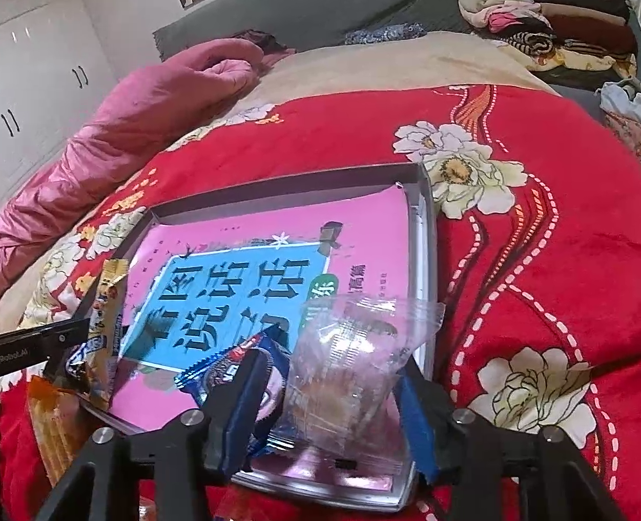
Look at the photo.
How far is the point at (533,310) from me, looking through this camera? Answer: 0.127 metres
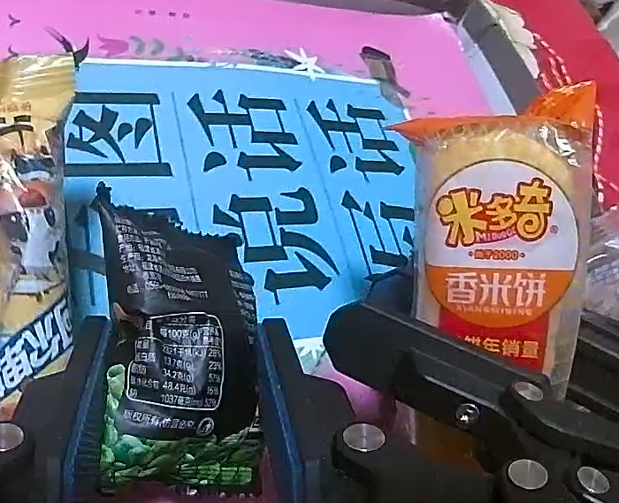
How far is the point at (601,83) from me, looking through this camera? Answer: 0.352 metres
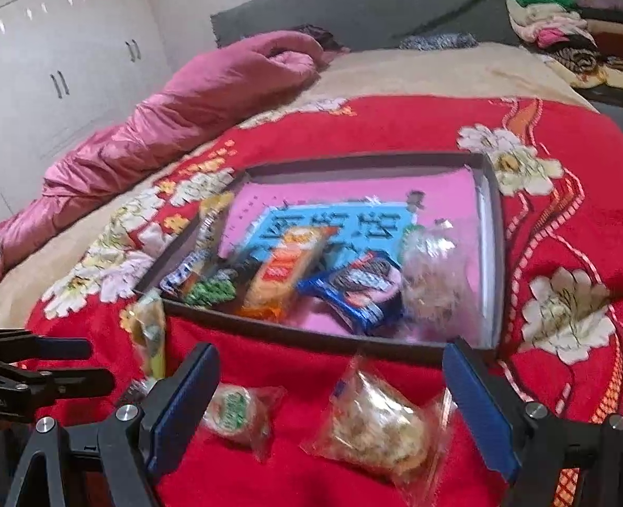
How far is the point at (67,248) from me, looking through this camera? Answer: 0.566 metres
